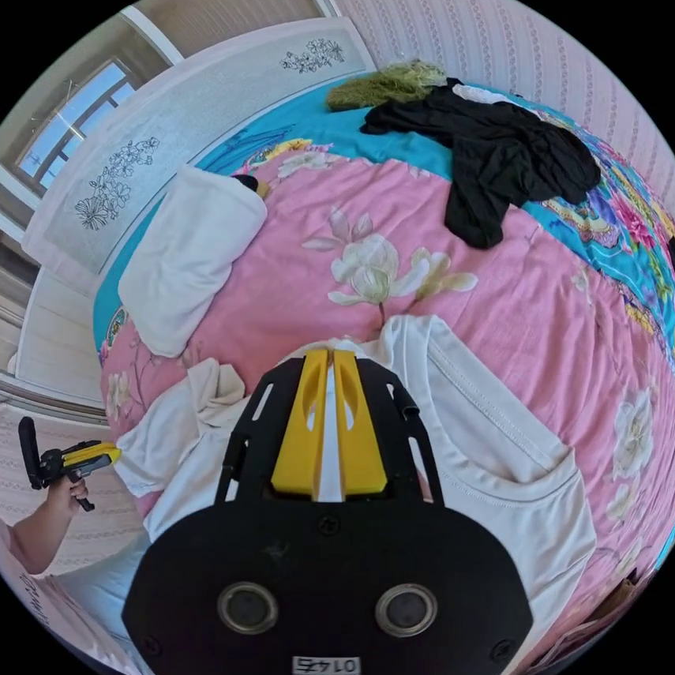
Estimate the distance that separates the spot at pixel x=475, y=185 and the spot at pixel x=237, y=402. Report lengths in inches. About 20.2 in.
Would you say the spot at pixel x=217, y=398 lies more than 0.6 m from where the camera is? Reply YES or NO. NO.
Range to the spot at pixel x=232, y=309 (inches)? About 13.6 in.
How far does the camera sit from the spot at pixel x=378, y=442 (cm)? About 6.8 cm.
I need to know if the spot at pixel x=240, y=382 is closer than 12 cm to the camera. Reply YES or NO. NO.
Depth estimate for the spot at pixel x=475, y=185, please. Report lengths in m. About 0.294 m.
